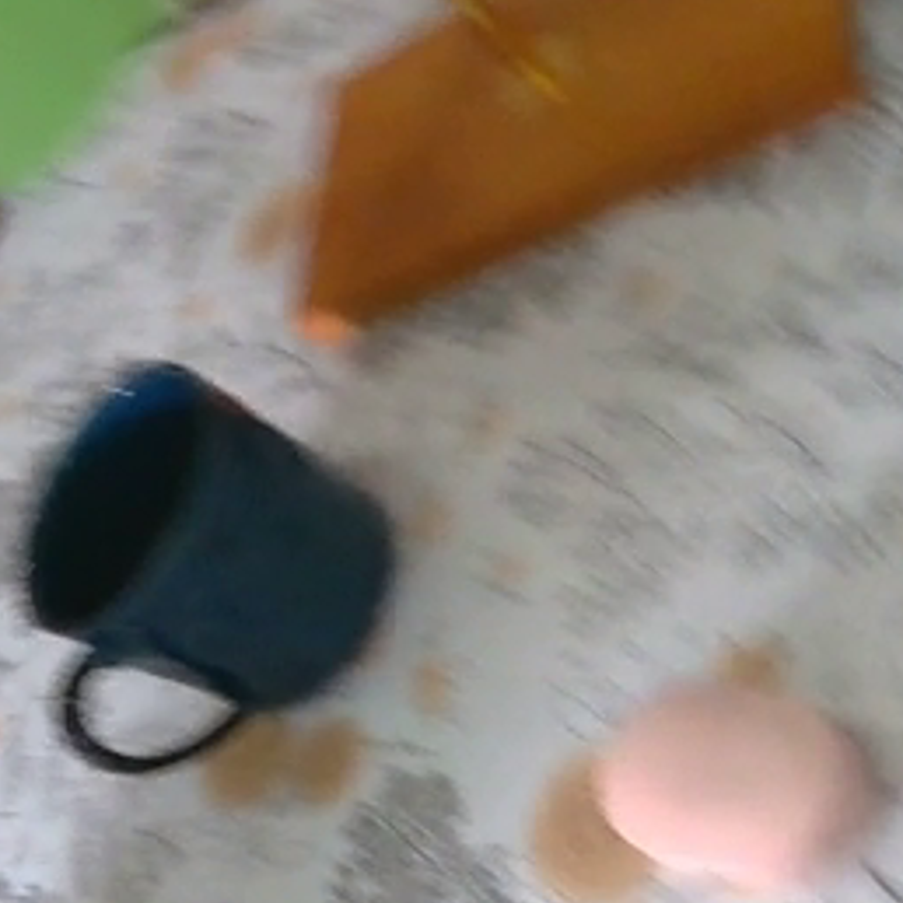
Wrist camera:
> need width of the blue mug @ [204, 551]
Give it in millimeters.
108
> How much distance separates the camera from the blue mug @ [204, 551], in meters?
0.378
